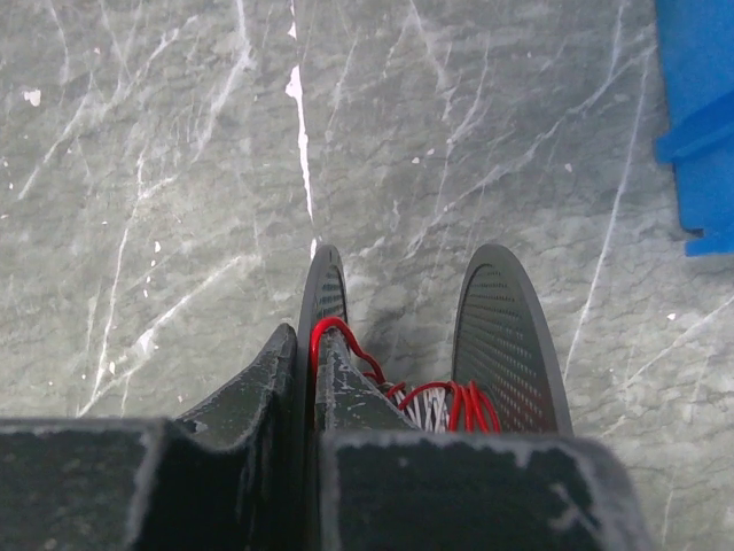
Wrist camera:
the depth at the spot at pixel (176, 62)?
A) 32 centimetres B) 64 centimetres
A
Tell me the distance between the spot at pixel (538, 142) and the spot at pixel (176, 62).
A) 24 centimetres B) 60 centimetres C) 38 centimetres
A
Say whether the spot at pixel (359, 444) sits closer to the lens than the spot at pixel (40, 149) does.
A) Yes B) No
A
